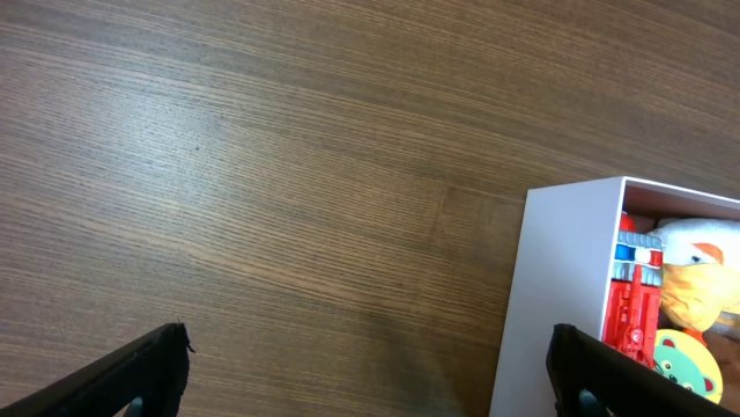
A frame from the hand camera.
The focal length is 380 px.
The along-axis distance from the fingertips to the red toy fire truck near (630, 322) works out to 8.8 centimeters.
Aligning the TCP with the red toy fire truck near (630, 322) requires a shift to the right.
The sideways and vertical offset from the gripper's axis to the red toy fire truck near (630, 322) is 14.6 centimeters right and 7.6 centimeters down.
